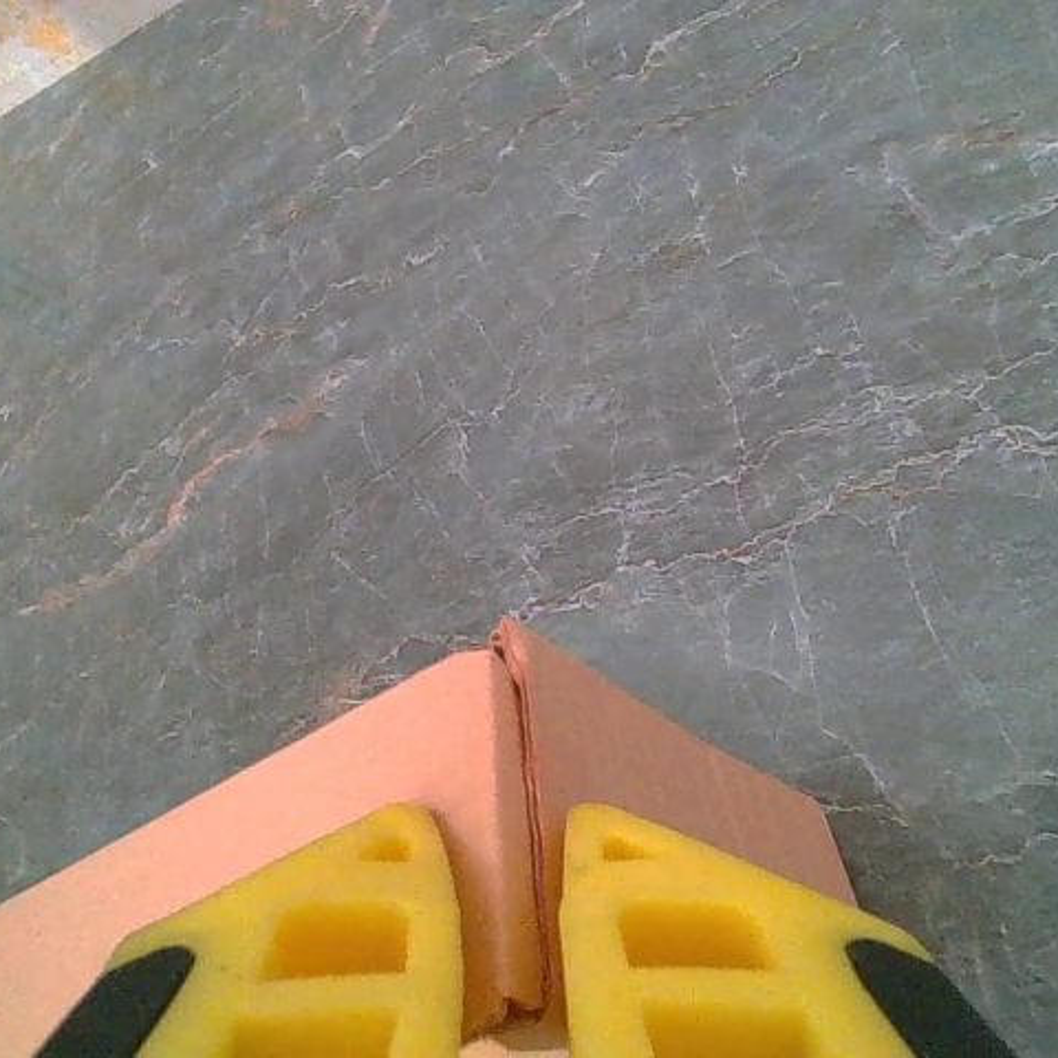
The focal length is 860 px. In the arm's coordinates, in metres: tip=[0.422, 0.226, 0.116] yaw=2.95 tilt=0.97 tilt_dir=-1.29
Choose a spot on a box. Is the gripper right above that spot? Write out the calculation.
Box: pixel (635, 772)
Spot straight below the gripper: (790, 850)
Error right in the image ≈ 0.007 m (measured in the arm's xy plane; from this camera angle, the point appears left of the landing spot)
Error up in the image ≈ 0.008 m
Image right, in the arm's axes = (cos(yaw), sin(yaw)) = (cos(2.95), sin(2.95)) = (-0.982, 0.190)
Image up, in the arm's axes = (-sin(yaw), cos(yaw)) = (-0.190, -0.982)
Move = error right × image right + error up × image up = 0.007 × (-0.982, 0.190) + 0.008 × (-0.190, -0.982) = (-0.008, -0.007) m
New position = tip + move = (0.422, 0.226) + (-0.008, -0.007) = (0.414, 0.219) m
Length of the move = √((-0.008)² + (-0.007)²) = 0.011 m
Lined up (within 0.02 m)? 0.011 < 0.02, so yes
